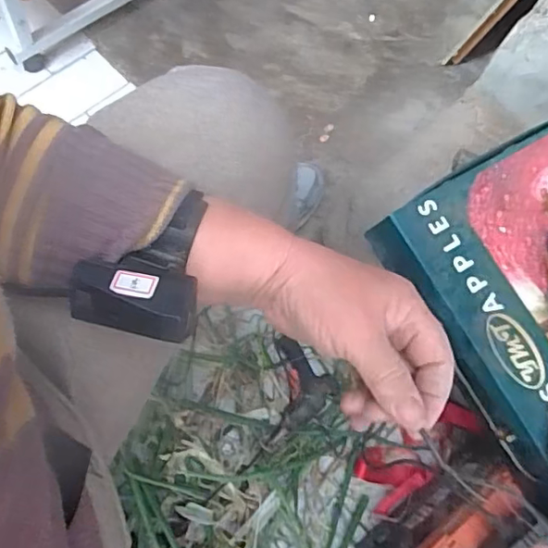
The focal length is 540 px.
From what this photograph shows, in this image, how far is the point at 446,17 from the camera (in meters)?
1.033

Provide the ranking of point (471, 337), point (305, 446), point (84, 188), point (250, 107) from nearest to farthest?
point (84, 188)
point (250, 107)
point (471, 337)
point (305, 446)

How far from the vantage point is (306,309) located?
1.003ft

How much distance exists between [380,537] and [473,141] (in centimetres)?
52.3

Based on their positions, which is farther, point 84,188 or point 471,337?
point 471,337

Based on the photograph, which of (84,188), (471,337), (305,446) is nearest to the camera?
(84,188)

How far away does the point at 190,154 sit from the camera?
373mm

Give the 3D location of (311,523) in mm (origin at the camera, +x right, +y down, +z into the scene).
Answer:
(41, 314, 759)

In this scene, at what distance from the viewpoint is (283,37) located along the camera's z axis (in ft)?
3.196

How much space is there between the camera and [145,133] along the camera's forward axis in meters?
0.370

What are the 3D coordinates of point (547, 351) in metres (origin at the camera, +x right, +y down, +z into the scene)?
(0.264, 0.069, 0.581)

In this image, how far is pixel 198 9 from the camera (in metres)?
0.984

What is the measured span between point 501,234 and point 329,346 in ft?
1.196

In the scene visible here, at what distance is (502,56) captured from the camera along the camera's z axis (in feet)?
2.237

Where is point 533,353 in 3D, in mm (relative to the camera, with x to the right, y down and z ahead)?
(248, 70, 575)

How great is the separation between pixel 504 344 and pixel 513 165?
0.646ft

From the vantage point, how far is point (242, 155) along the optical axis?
387 millimetres

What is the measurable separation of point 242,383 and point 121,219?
0.522m

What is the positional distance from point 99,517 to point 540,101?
673mm

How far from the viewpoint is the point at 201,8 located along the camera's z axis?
3.225ft

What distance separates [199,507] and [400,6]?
3.140 ft

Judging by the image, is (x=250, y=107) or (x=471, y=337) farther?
(x=471, y=337)

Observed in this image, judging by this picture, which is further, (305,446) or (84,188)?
(305,446)
